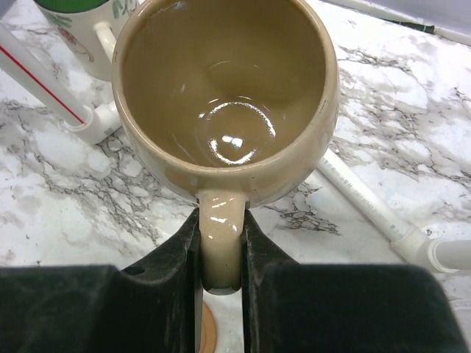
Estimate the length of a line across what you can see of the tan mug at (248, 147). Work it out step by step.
Physical size ≈ 8.2 cm
Endpoints: (132, 147), (327, 147)
Apparent size = 327 - 132 = 195 px
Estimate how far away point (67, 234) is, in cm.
32.9
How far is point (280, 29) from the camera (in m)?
0.14
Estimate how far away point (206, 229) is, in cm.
10.9
